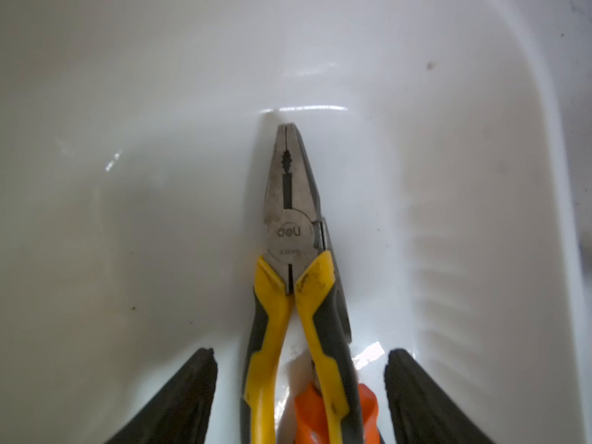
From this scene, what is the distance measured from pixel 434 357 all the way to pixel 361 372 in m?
0.044

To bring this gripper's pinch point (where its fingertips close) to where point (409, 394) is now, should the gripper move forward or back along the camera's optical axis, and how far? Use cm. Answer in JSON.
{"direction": "back", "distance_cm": 2.0}

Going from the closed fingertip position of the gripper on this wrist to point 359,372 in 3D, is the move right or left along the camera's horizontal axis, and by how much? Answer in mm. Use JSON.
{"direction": "right", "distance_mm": 31}

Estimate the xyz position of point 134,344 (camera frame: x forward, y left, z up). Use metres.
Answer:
(0.111, 0.071, -0.050)

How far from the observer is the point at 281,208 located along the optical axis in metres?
0.104

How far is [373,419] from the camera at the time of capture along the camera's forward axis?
0.112 m

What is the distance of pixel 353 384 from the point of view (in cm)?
9.1

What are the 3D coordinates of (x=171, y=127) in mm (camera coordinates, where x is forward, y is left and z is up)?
(107, 53, 38)

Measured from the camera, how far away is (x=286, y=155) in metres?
0.106

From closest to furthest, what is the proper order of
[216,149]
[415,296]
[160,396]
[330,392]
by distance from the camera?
1. [160,396]
2. [330,392]
3. [216,149]
4. [415,296]

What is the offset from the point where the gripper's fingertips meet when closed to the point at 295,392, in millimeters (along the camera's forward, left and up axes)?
(29, 3, -30)

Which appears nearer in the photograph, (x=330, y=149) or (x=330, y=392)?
(x=330, y=392)

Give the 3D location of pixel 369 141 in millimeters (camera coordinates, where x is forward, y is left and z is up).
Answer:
(122, -37, 37)

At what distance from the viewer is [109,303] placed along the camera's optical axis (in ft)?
0.356

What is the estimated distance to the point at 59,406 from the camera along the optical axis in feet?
0.350

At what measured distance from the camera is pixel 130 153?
0.106 meters

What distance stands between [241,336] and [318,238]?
0.195ft

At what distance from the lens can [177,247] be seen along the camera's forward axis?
0.112m

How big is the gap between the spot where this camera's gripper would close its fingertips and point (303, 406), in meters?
0.040

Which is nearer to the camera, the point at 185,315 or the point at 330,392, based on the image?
the point at 330,392

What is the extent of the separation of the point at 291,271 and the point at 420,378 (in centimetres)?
5.5

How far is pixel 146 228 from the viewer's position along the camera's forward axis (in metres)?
0.109

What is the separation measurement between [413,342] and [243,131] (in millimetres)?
136

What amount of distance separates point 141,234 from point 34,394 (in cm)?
7.4

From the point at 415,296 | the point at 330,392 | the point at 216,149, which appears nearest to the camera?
the point at 330,392

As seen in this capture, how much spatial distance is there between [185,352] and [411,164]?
138mm
